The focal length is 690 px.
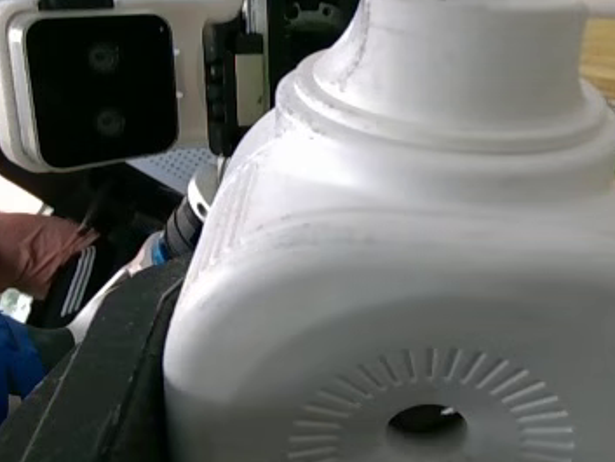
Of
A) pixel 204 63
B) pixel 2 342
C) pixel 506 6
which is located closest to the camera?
pixel 506 6

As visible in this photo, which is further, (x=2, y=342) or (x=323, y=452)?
(x=2, y=342)

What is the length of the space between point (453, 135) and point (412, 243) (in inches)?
0.43

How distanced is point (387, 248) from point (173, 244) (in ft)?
0.867

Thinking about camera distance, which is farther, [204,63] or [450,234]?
[204,63]

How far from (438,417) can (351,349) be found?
0.017 metres

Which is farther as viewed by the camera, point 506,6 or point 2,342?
point 2,342

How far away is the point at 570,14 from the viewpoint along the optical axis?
0.201 feet

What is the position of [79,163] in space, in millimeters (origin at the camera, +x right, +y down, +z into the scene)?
(-61, -18, 186)

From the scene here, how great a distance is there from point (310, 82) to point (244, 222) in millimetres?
18

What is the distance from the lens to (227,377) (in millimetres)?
66

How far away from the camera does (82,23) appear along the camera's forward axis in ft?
0.597

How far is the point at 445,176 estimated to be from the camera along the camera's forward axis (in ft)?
0.204

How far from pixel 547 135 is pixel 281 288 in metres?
0.029

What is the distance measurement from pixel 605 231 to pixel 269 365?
0.112ft

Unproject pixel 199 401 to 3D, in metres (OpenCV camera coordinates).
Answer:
(-0.010, 0.017, 0.068)

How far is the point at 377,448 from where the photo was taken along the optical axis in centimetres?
7.3

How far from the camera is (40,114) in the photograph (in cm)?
18.2

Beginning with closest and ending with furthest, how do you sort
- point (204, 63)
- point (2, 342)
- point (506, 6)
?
point (506, 6) < point (204, 63) < point (2, 342)

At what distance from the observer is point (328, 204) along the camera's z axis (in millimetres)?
64

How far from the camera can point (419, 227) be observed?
0.062 m

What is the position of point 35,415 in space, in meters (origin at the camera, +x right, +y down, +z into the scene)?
(-0.027, 0.018, 0.069)

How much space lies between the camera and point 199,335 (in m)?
0.065
